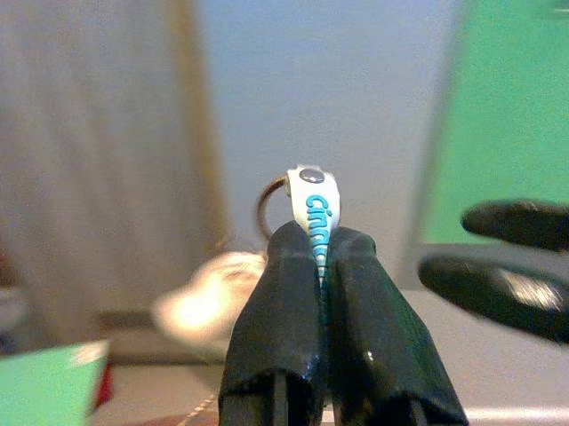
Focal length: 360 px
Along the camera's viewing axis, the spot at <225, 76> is 397 millimeters out.
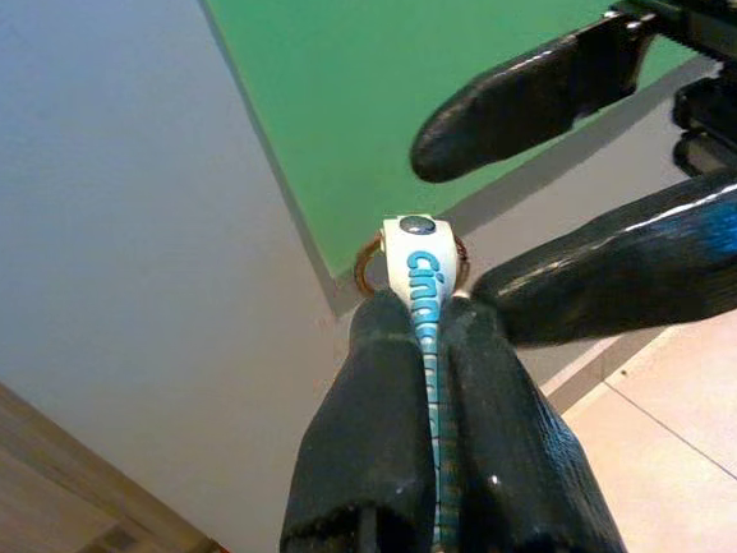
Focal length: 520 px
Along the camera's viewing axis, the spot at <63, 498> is 674 millimeters out.
